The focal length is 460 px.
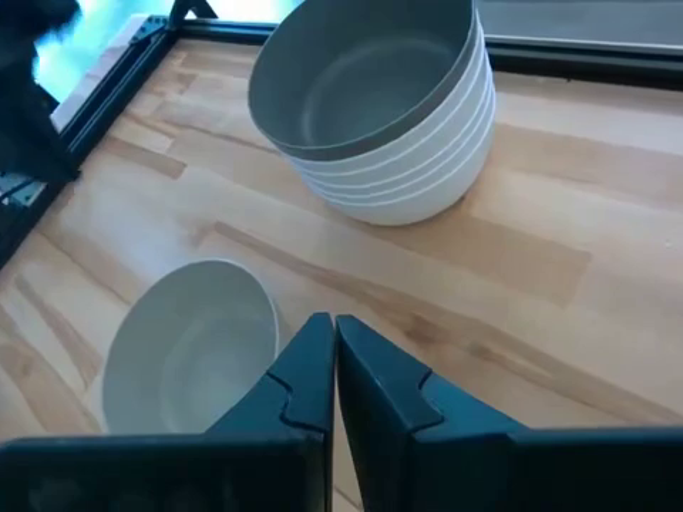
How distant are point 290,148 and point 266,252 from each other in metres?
0.151

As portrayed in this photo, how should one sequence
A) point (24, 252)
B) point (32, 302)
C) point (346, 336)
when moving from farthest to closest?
point (24, 252) → point (32, 302) → point (346, 336)

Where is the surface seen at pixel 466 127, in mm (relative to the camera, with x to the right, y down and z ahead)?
(79, -83, 308)

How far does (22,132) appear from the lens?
0.264 metres

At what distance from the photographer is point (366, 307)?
0.362 metres

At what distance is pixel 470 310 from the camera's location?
33.3cm

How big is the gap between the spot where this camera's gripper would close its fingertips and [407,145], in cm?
20.1

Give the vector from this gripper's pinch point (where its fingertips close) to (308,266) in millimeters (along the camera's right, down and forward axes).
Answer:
(-30, -9, 291)

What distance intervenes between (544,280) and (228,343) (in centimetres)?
24.7

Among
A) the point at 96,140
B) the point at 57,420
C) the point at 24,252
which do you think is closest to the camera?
the point at 57,420

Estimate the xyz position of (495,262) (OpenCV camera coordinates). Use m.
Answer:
(0.109, 0.004, 0.342)

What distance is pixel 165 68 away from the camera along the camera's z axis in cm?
65.8

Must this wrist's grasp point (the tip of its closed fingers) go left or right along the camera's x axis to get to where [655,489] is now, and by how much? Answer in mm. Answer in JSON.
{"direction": "right", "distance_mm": 25}

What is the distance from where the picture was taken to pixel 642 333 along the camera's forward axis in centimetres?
29.0

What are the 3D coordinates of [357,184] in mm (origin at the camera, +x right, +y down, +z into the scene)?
(10, -47, 310)

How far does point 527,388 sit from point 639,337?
7.0 centimetres

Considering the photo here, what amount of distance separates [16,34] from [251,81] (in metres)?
0.147

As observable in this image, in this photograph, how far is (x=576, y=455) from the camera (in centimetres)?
3.8

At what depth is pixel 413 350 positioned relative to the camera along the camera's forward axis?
33.4 centimetres

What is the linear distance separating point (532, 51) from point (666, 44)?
90 millimetres

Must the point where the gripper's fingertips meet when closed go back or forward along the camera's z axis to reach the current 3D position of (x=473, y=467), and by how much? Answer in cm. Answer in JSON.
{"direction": "back", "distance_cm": 6.2}

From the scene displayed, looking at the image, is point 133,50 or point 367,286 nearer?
point 367,286

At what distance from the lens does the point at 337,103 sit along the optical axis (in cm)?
38.2

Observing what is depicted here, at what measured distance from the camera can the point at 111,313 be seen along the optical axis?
0.465m

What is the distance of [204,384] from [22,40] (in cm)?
27.8

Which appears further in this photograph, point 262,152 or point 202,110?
point 202,110

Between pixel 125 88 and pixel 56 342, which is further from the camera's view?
pixel 125 88
